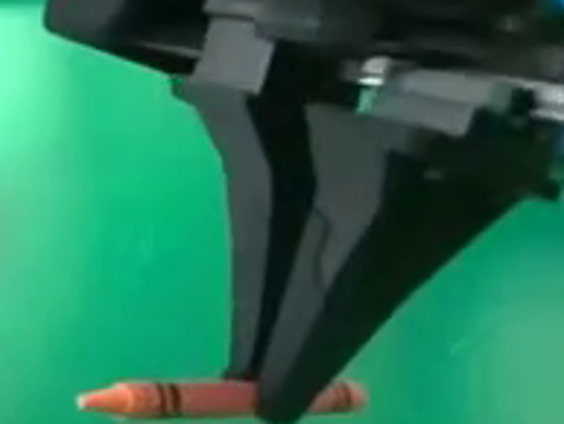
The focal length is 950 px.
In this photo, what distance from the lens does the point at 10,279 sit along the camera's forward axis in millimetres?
406

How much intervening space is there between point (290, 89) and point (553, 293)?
0.636ft

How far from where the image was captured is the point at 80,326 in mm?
380

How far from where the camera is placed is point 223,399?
0.218 meters

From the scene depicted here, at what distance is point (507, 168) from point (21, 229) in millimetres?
283

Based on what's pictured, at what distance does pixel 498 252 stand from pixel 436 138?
218 millimetres

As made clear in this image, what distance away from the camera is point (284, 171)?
0.225 meters

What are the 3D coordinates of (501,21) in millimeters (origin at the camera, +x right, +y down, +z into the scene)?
(40, -36, 205)

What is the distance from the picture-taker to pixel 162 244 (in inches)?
16.47

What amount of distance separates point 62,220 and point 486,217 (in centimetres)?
25.4

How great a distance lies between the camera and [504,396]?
34.4 centimetres

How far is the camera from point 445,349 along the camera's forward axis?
1.185ft

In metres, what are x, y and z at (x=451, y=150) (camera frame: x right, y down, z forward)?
(0.030, -0.011, 0.194)

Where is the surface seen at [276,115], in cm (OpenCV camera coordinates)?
(-0.3, -2.1, 22.2)

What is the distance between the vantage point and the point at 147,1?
245 mm

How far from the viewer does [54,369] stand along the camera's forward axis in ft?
1.186

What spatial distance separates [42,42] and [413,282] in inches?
16.04
